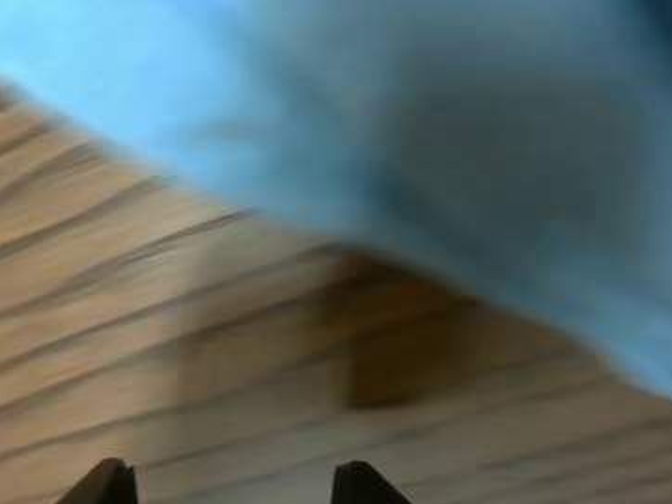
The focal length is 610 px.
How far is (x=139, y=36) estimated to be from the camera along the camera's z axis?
9.9 cm

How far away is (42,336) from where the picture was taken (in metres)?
0.110

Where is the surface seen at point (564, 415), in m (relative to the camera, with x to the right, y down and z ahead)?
(0.039, 0.028, 0.112)

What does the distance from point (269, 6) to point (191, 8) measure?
1.3cm

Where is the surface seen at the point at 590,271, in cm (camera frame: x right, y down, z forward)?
(4.1, 0.3, 10.7)

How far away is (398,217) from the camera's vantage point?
10.5 cm

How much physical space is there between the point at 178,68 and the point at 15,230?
1.72 inches

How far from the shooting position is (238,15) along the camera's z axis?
0.099 meters

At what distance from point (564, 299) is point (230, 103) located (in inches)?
2.54

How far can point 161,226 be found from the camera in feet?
0.348

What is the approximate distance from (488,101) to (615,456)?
0.065 metres

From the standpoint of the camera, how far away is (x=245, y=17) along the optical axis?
10.0 centimetres

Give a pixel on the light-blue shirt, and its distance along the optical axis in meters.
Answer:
(478, 142), 0.103 meters

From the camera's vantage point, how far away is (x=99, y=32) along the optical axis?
99 mm

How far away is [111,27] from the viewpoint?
0.323 feet
